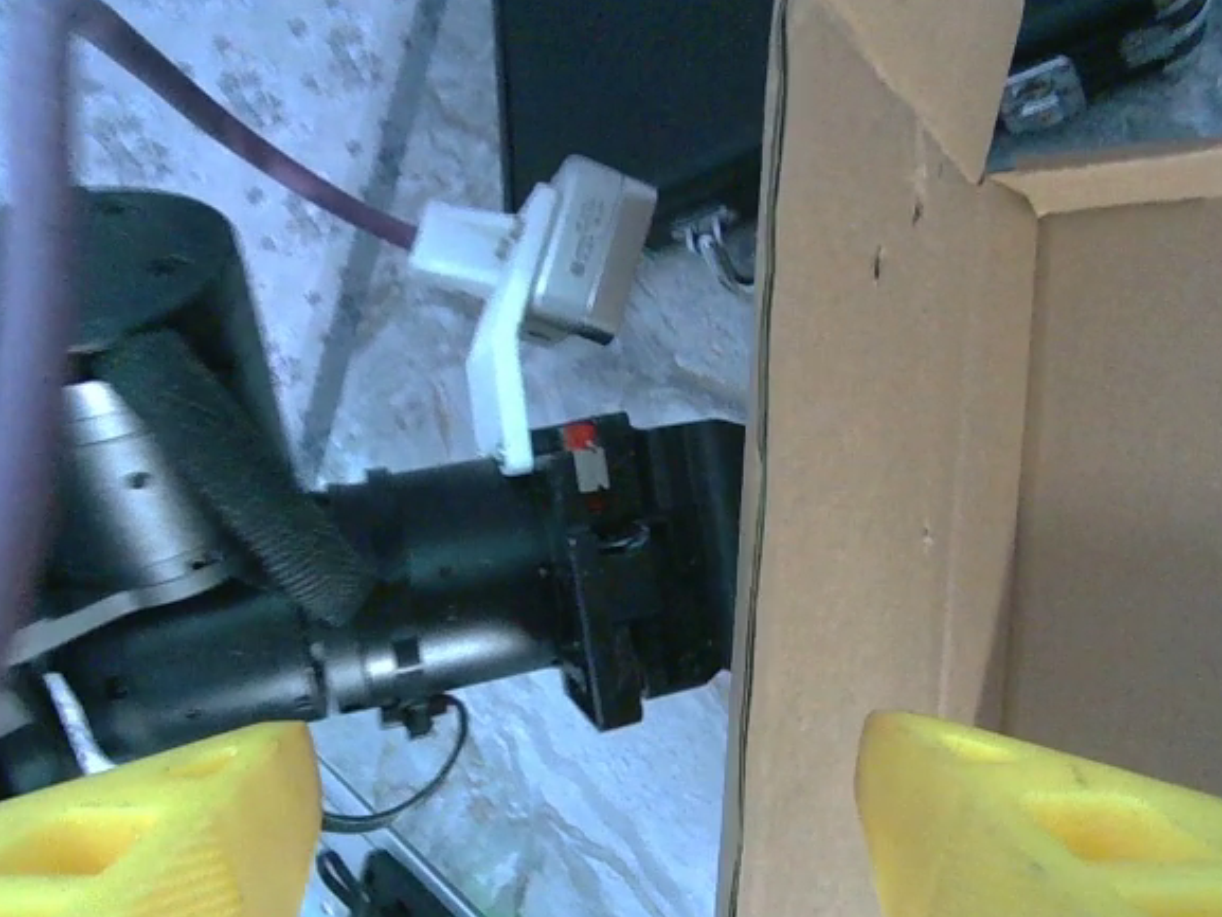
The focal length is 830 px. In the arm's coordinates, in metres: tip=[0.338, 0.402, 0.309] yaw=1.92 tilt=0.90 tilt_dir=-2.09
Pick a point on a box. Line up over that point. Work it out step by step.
Box: at (996, 517)
Going straight down, the gripper lands at: (1059, 644)
Error right in the picture ~ -0.008 m
Error up in the picture ~ 0.045 m
Picture right, in the arm's axes = (cos(yaw), sin(yaw)) = (cos(1.92), sin(1.92)) = (-0.342, 0.940)
Picture up, in the arm's axes = (-sin(yaw), cos(yaw)) = (-0.940, -0.342)
Move = error right * picture right + error up * picture up = -0.008 * (-0.342, 0.940) + 0.045 * (-0.940, -0.342) = (-0.040, -0.023) m
New position = tip + move = (0.338, 0.402) + (-0.040, -0.023) = (0.298, 0.379) m
Distance to move = sqrt((-0.040)**2 + (-0.023)**2) = 0.046 m
Lined up before the move (within 0.02 m)? 0.046 >= 0.02, so no
